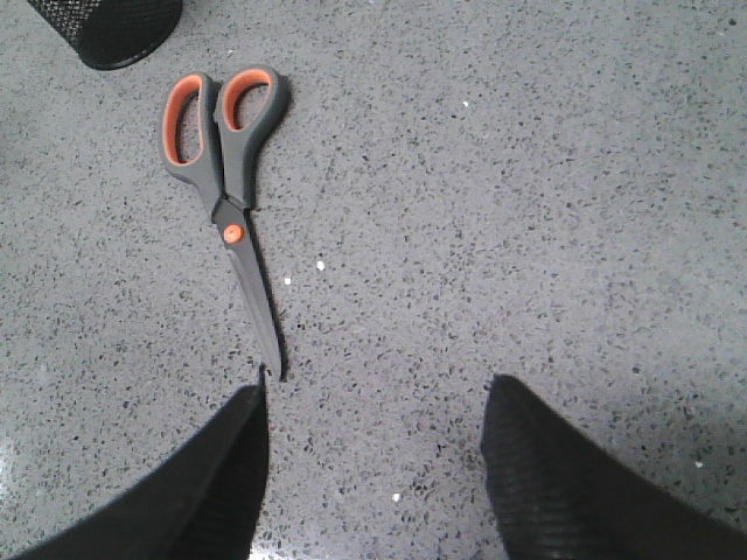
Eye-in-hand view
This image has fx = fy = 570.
Operator: Lateral offset direction of the scissors located at 222,169 relative to the TCP: left or right? Tell me briefly.
Robot: Left.
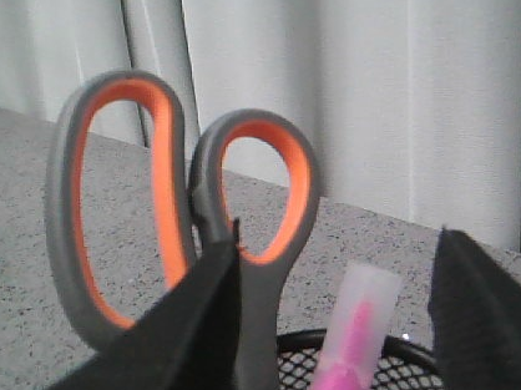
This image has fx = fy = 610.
Operator: Lateral offset direction of the scissors located at 186,208 relative to the TCP: left or right? Tell me briefly.
Robot: Left.
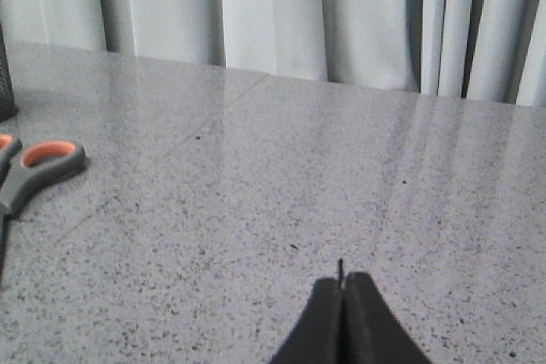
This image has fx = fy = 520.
Operator: Lateral offset direction of the scissors located at 48,162 relative to the TCP: left or right? Tell me briefly.
Robot: Left.
